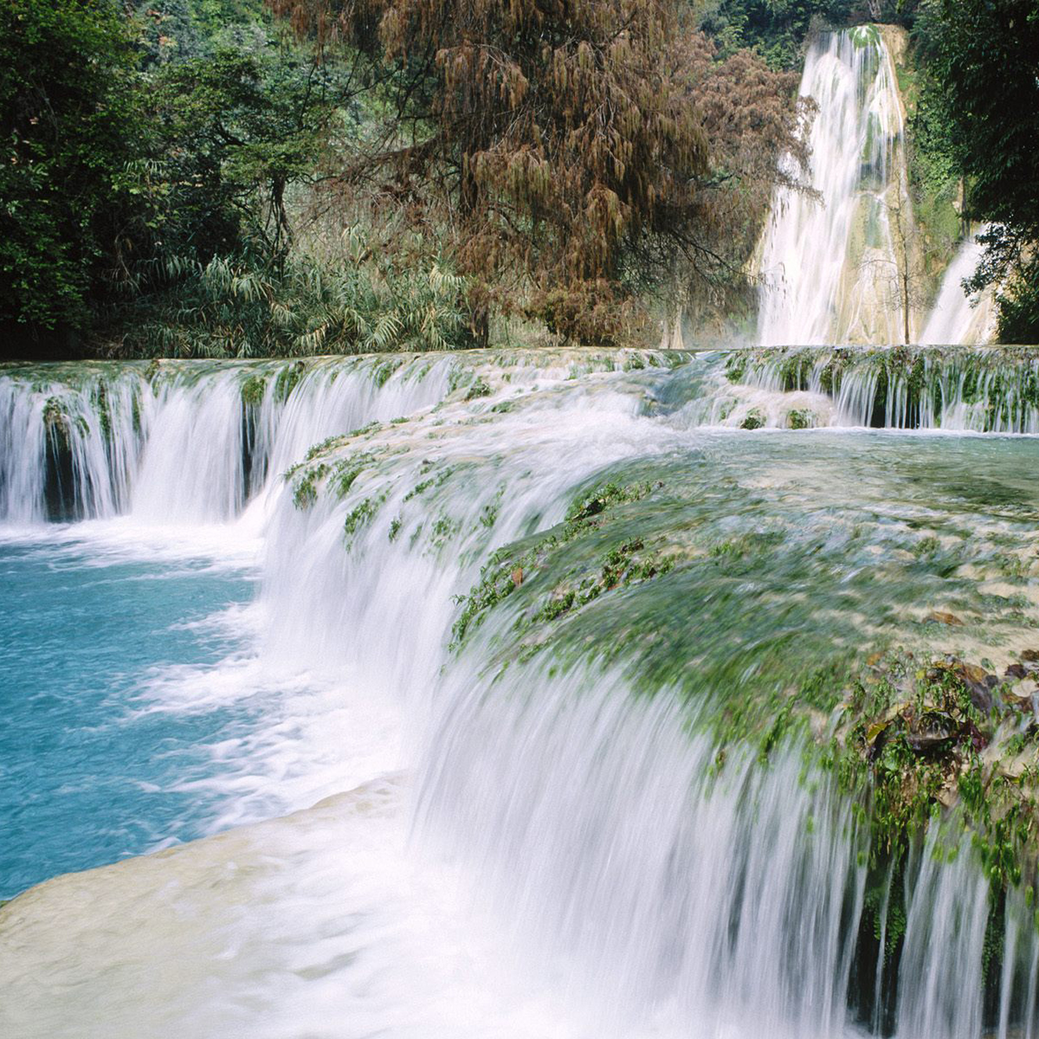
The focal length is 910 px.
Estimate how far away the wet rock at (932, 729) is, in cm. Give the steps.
Endpoints: (906, 734), (958, 734)
True size ≈ 13.1 cm
Apparent size = 958 − 906 = 52 px
Distance = focal length × true size ÷ apparent size = 910 × 13.1 ÷ 52 = 229.2 cm
